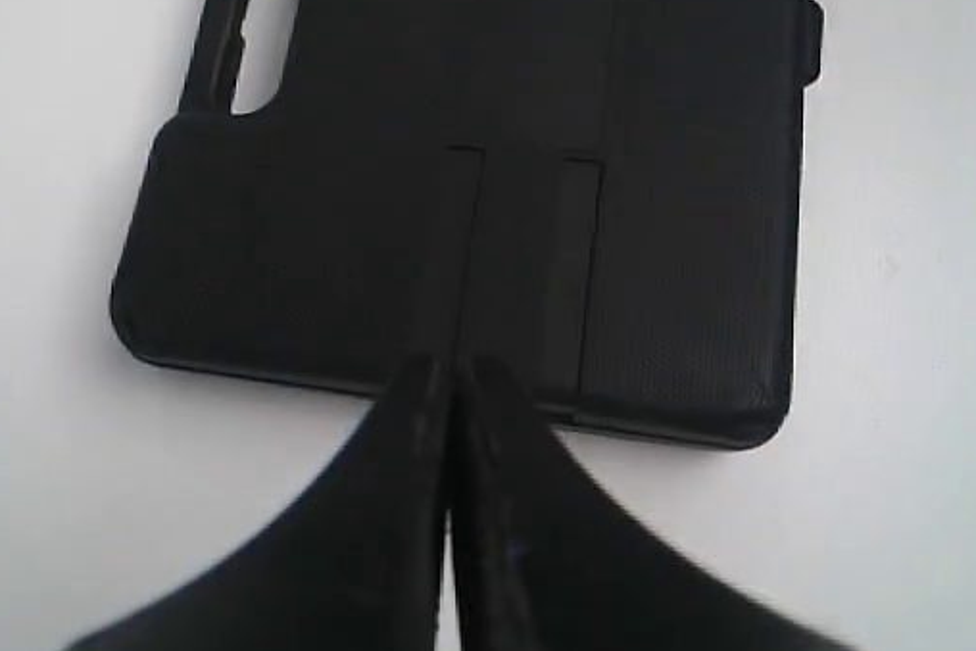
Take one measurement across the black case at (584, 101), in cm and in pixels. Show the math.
Real size ≈ 21.7 cm
Endpoints: (193, 67), (800, 120)
Apparent size = √((800 − 193)² + (120 − 67)²) = 609 px
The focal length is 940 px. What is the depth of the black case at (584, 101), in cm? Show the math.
Distance from the camera = focal length × real size ÷ apparent size = 940 × 21.7 ÷ 609 = 33.5 cm
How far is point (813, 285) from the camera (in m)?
0.345
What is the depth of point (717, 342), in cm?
29.2
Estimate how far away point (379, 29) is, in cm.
33.4
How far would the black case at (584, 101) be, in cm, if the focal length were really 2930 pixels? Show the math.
Distance from the camera = focal length × real size ÷ apparent size = 2930 × 21.7 ÷ 609 = 104.4 cm
